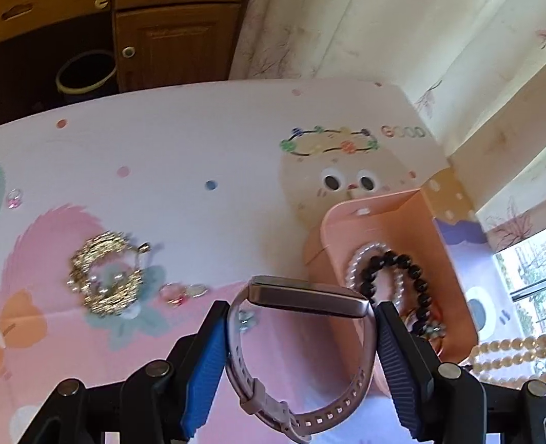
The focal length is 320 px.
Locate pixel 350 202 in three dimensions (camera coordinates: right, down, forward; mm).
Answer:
(67, -17, 268)

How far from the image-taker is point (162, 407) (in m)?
0.066

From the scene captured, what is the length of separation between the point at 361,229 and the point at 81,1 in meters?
0.768

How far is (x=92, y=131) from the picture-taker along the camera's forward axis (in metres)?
0.295

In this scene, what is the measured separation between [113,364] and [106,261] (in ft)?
0.283

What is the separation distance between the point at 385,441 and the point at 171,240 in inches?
10.60

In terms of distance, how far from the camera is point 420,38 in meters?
0.370

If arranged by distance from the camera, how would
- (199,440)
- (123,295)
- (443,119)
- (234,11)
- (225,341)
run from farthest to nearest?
(234,11)
(443,119)
(123,295)
(199,440)
(225,341)

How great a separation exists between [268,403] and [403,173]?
336 millimetres

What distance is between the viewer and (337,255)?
0.295 metres

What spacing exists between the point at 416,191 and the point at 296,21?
0.423 m

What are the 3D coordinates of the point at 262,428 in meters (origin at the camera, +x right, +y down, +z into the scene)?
(-0.011, 0.166, 0.216)

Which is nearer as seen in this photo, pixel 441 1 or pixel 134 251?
pixel 134 251

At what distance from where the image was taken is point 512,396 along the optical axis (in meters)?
0.057

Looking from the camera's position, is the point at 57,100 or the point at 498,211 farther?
the point at 57,100

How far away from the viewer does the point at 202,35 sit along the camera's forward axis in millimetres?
737

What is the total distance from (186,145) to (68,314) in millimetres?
201

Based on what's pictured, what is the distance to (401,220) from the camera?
0.331 meters

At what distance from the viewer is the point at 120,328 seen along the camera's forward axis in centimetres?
22.6

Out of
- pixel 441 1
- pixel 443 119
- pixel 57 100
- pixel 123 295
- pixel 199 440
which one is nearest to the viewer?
pixel 199 440

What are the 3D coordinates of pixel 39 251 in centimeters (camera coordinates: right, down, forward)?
(-21.6, 2.5, 23.1)

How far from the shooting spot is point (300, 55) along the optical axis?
1.697 ft

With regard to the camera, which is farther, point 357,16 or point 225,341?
point 357,16
